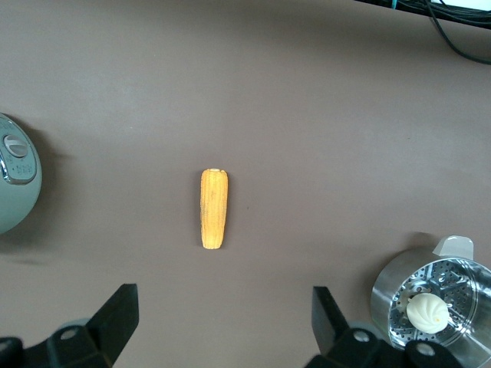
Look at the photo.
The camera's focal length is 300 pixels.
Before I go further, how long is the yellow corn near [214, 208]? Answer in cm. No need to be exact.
approximately 15 centimeters
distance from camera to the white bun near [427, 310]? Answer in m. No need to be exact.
approximately 0.59 meters
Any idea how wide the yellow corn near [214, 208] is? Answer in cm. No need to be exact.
approximately 5 centimeters
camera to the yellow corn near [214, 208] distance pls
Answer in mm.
approximately 556 millimeters
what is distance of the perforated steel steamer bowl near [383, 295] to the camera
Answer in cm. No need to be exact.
approximately 58 centimeters
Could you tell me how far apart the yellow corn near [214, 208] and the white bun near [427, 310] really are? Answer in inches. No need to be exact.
approximately 19 inches
